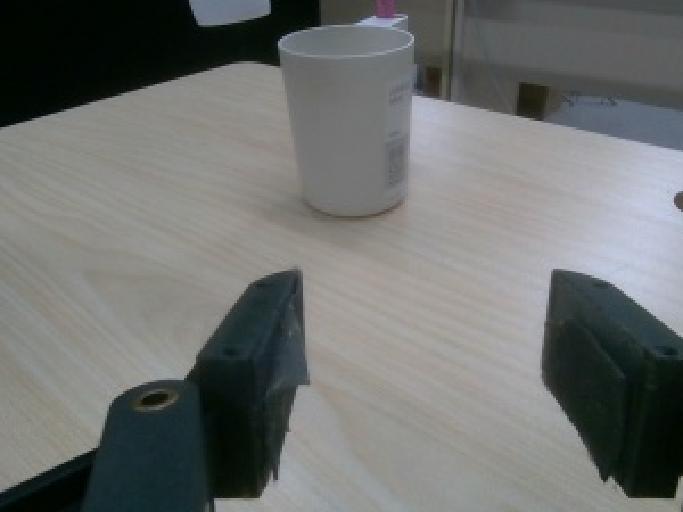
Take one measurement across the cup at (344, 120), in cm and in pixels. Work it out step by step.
Actual size ≈ 6.6 cm
Opposite edges: (292, 120), (408, 120)
Size in the image = 408 - 292 = 116 px
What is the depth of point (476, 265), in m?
0.267
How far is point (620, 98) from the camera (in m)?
1.456
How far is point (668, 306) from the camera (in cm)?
23.7
